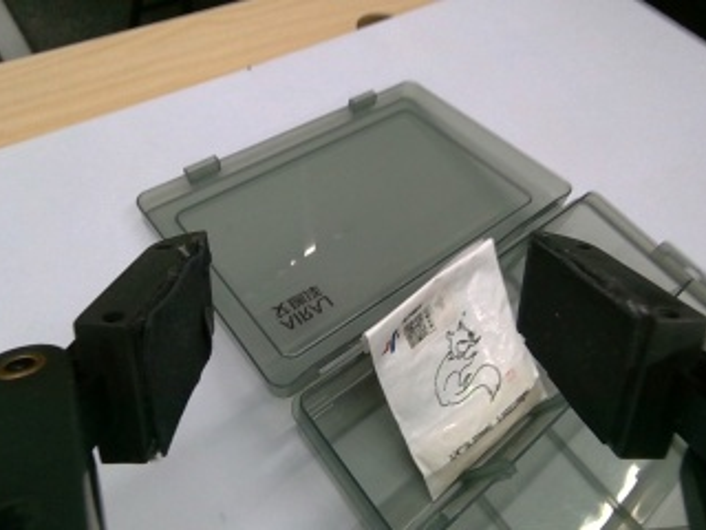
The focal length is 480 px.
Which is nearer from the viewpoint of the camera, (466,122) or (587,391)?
(587,391)

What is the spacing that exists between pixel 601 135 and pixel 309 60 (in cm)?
21.7

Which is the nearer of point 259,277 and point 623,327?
point 623,327

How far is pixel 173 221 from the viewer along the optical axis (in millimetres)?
244

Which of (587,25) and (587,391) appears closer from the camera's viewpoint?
(587,391)

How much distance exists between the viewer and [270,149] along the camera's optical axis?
0.279 m

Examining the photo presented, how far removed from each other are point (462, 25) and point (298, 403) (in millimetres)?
345

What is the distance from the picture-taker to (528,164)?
28.7 cm

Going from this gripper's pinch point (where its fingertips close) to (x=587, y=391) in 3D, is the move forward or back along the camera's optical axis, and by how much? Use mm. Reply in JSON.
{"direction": "back", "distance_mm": 27}

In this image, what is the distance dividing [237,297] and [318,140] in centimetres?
11.6

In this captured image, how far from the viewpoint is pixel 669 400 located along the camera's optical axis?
75 mm

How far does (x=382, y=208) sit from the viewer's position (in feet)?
0.902

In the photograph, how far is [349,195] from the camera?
0.276 m

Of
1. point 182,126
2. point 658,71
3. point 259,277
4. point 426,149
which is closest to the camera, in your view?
point 259,277

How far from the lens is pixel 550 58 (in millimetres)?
392

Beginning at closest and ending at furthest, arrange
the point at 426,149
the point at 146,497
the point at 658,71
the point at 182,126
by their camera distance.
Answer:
the point at 146,497 → the point at 182,126 → the point at 426,149 → the point at 658,71

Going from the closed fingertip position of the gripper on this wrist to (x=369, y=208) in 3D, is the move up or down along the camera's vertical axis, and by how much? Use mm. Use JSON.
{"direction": "up", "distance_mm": 34}

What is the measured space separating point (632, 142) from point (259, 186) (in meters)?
0.274

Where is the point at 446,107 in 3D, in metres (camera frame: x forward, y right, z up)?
(0.313, 0.061, 0.103)

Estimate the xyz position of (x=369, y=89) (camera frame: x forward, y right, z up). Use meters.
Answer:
(0.332, 0.011, 0.121)

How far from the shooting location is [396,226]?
10.64 inches

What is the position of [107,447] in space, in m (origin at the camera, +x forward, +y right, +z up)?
(0.074, -0.039, -0.029)

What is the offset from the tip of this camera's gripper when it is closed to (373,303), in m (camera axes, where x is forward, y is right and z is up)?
(0.129, 0.004, -0.017)

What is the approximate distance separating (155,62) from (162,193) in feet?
0.469

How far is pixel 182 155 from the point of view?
27.4 cm

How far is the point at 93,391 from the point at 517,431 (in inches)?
7.58

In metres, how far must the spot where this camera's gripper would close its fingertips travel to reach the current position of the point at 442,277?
0.092
